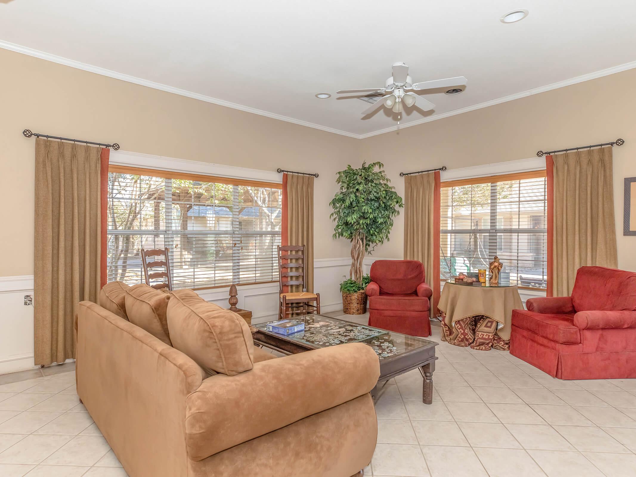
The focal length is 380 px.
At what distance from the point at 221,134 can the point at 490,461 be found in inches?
174

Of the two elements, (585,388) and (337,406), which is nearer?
(337,406)

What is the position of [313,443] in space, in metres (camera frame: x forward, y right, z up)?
(1.74, -0.02, -0.93)

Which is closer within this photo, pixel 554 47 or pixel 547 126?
pixel 554 47

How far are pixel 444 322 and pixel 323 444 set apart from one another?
10.4 ft

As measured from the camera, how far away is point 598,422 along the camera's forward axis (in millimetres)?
2601

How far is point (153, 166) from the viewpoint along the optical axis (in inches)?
173

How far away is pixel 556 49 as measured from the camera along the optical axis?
3604mm

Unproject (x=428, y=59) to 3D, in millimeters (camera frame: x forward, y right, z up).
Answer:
(3810, 1092, 1779)

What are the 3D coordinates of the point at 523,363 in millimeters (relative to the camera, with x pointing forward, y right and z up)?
(3772, 2024, -1234)

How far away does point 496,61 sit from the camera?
12.6 feet

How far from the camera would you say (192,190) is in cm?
478

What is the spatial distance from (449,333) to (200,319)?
3.67m

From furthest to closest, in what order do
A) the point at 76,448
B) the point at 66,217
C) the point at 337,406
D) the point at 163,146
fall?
the point at 163,146 → the point at 66,217 → the point at 76,448 → the point at 337,406

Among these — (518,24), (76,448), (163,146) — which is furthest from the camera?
(163,146)

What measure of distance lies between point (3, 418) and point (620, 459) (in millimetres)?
3960

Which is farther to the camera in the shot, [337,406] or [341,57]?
[341,57]

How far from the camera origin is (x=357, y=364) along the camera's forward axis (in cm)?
188

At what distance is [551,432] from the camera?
248cm

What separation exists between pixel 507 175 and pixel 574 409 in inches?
119

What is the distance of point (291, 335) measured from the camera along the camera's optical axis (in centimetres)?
312

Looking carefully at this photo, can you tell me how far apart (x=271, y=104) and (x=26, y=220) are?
3.03m

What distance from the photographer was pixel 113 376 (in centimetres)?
209
